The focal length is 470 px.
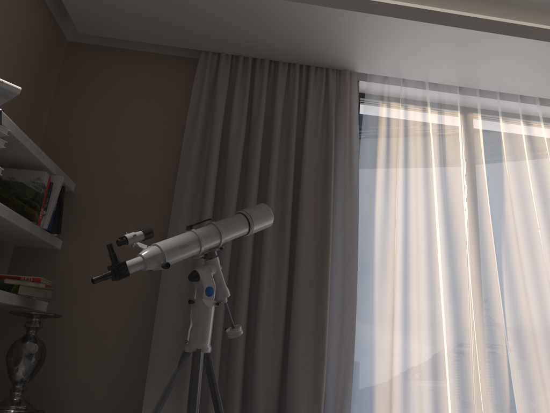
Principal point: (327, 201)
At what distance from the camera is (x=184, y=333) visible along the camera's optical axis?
2.38 metres

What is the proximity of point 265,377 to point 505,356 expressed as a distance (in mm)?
1340

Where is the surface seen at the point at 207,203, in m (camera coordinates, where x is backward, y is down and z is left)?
(-2.57, 0.01, 0.65)

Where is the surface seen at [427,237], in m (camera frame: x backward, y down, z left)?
(-2.82, 0.21, -0.60)

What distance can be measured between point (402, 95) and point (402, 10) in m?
0.67

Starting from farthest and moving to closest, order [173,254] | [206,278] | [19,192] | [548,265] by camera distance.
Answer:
[548,265] > [19,192] > [206,278] > [173,254]

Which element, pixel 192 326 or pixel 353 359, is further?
pixel 353 359

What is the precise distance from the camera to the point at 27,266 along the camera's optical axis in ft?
8.12

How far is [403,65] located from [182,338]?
2042 mm

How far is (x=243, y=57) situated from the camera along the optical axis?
2939mm

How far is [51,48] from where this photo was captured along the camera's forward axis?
106 inches

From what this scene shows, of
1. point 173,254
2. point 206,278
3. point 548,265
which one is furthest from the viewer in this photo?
point 548,265

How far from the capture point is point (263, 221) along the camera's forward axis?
213cm

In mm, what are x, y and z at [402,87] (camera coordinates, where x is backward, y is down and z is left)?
(-3166, -766, -507)

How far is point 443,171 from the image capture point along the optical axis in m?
2.99

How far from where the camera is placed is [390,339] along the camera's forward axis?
258 centimetres

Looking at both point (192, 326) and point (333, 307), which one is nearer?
point (192, 326)

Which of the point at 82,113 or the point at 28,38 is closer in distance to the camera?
the point at 28,38

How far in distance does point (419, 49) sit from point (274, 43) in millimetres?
867

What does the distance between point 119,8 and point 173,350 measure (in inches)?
73.0

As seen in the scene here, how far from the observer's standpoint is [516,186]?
306 centimetres

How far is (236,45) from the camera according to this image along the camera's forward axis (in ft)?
9.37

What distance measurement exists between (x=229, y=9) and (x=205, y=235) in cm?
135
